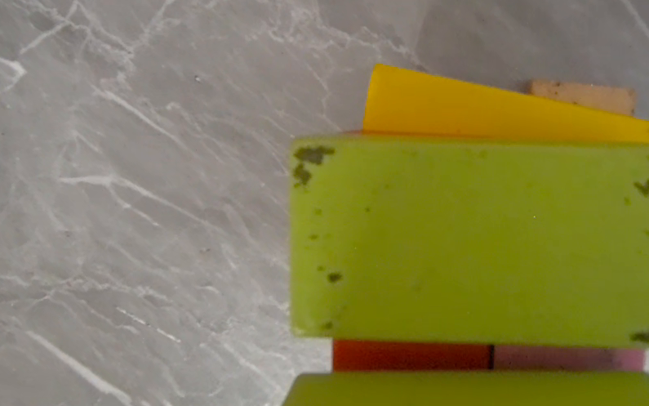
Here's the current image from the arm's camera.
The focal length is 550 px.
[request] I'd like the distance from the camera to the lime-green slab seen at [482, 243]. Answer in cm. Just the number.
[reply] 8.2
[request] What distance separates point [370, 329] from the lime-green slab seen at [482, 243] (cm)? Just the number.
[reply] 2.2
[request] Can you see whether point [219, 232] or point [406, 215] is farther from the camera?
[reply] point [219, 232]
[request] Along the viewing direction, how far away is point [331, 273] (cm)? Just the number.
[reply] 9.0
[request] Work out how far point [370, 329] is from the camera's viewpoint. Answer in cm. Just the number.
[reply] 8.9
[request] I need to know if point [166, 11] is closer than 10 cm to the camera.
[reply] No.
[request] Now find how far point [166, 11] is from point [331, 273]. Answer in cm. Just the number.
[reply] 9.5
